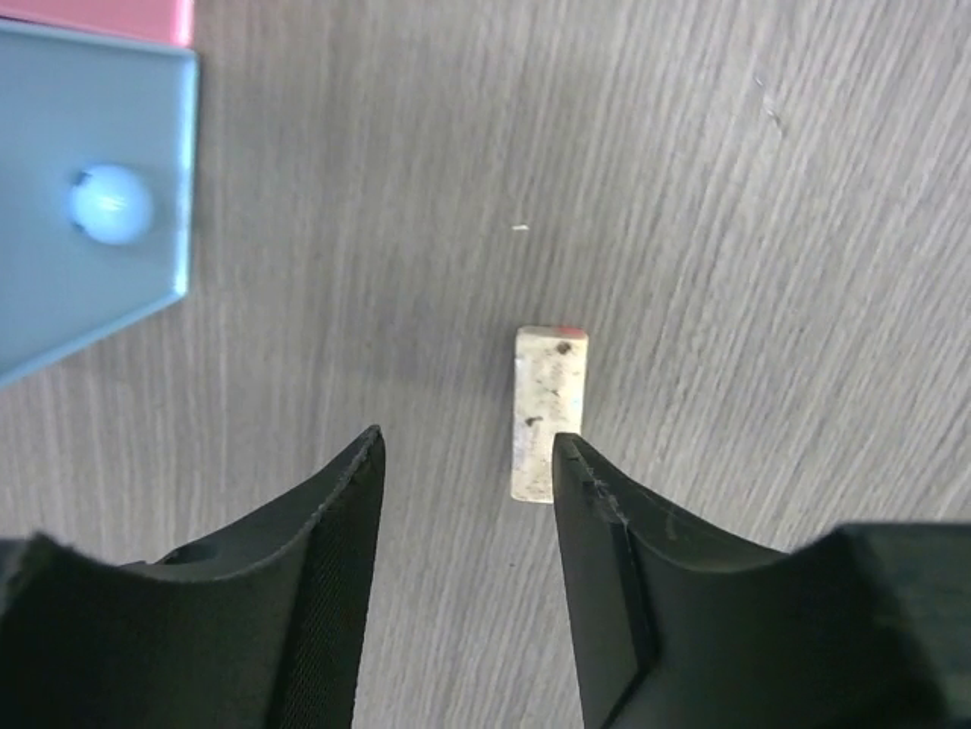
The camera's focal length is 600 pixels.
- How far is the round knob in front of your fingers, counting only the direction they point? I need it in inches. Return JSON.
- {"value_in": 1.5}
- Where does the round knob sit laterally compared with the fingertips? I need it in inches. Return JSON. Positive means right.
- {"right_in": -3.3}
